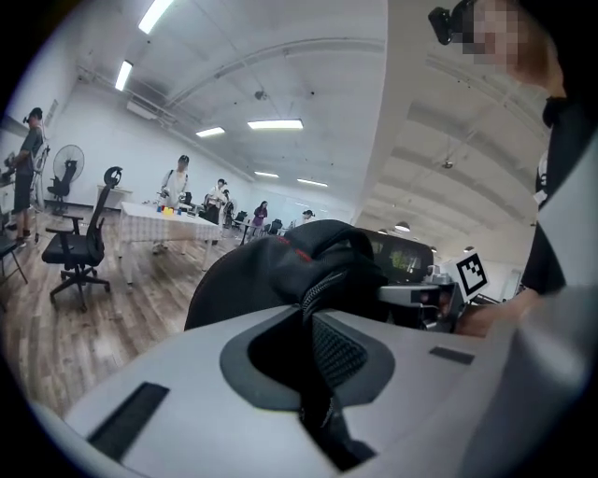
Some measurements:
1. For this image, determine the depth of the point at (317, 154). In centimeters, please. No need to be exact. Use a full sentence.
The estimated depth of the point at (317, 154) from the camera is 451 centimetres.
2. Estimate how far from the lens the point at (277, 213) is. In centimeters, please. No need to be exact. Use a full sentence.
The distance from the camera to the point at (277, 213) is 629 centimetres.
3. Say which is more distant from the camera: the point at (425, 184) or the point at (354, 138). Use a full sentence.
Out of the point at (425, 184) and the point at (354, 138), the one further from the camera is the point at (425, 184).
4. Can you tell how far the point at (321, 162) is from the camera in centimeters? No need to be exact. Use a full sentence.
The range from the camera to the point at (321, 162) is 507 centimetres.
